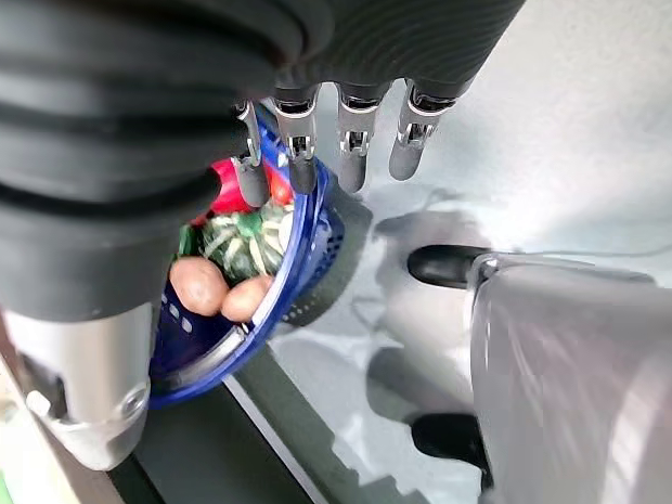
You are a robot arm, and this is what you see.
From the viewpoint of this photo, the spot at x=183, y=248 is 52.6 centimeters away.
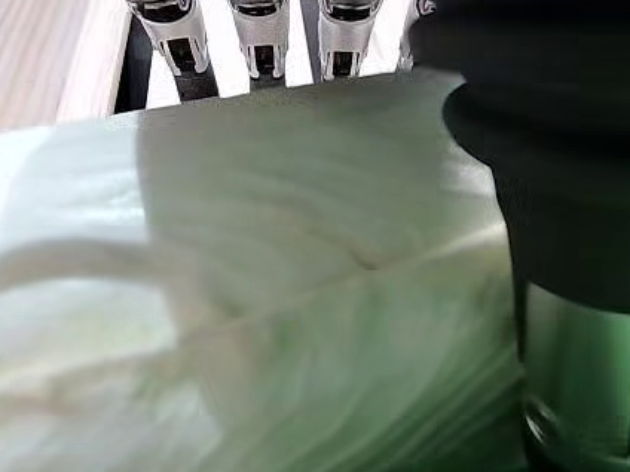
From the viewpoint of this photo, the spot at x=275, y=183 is 9.1 centimeters away.
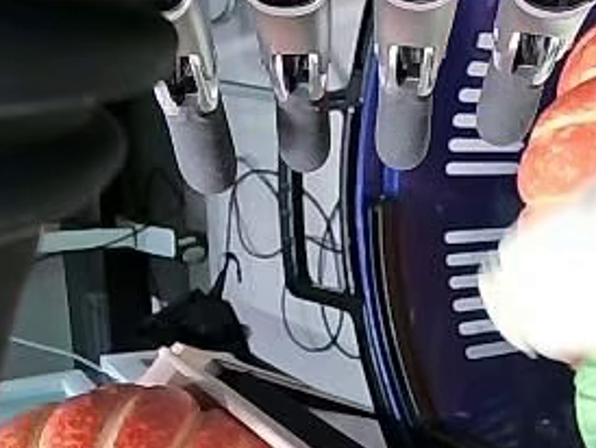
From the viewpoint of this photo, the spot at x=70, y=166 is 6.4 centimeters away.
